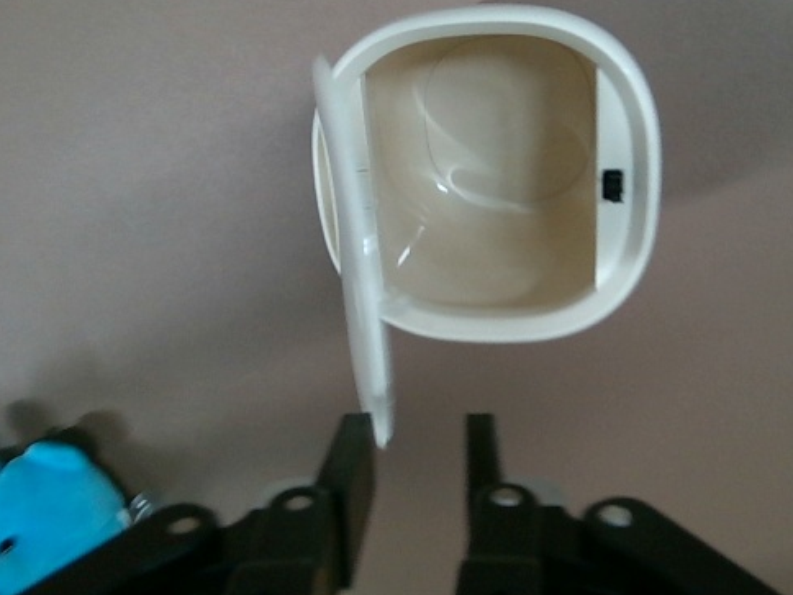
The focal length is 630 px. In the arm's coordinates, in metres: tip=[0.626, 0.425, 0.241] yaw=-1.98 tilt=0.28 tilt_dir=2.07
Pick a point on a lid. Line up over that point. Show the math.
Lid: pixel (354, 246)
Spot straight below the gripper: (510, 188)
Gap right in the image ≈ -0.051 m
Gap up in the image ≈ 0.006 m, ignoring height (the point only appears below the landing spot because of the viewpoint)
Image right, in the arm's axes = (cos(yaw), sin(yaw)) = (cos(-1.98), sin(-1.98)) = (-0.398, -0.917)
Image up, in the arm's axes = (-sin(yaw), cos(yaw)) = (0.917, -0.398)
Move = gap right × image right + gap up × image up = -0.051 × (-0.398, -0.917) + 0.006 × (0.917, -0.398) = (0.026, 0.044) m
Target = tip + move = (0.626, 0.425) + (0.026, 0.044) = (0.652, 0.469) m
Length of the move = √(0.026² + 0.044²) = 0.051 m
Lined up to begin with (within 0.02 m)? 0.051 ≥ 0.02, so no
